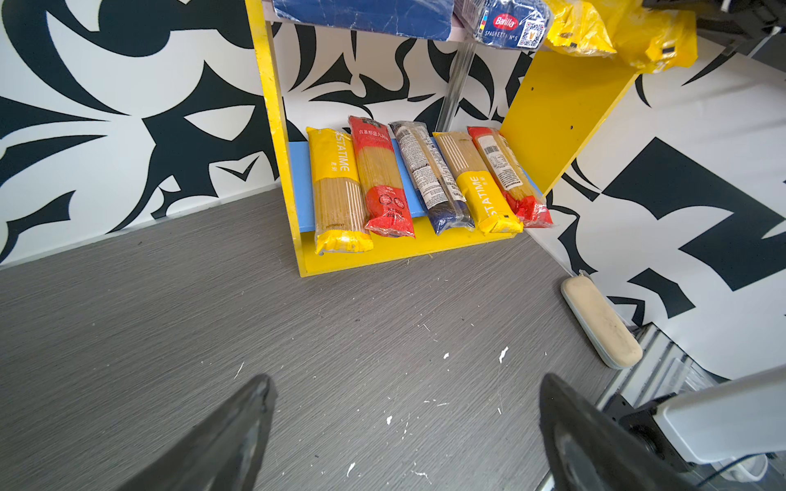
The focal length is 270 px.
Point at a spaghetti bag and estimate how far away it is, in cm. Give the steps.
Location: (339, 208)
Edges: (313, 191), (360, 187)
Size in the image = sqrt((360 - 313)**2 + (191 - 187)**2) = 47 px
Real size ~ 7.5 cm
Depth = focal length * real size / size in the image = 270 * 7.5 / 47 = 43.1 cm
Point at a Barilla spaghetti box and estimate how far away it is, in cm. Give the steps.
Location: (511, 24)
Edges: (464, 24), (550, 24)
Size in the image = 550 - 464 = 86 px
Real size ~ 7.9 cm
Depth = focal length * real size / size in the image = 270 * 7.9 / 86 = 24.8 cm
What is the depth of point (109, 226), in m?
0.524
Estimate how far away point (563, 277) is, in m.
0.648
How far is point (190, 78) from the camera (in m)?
0.452
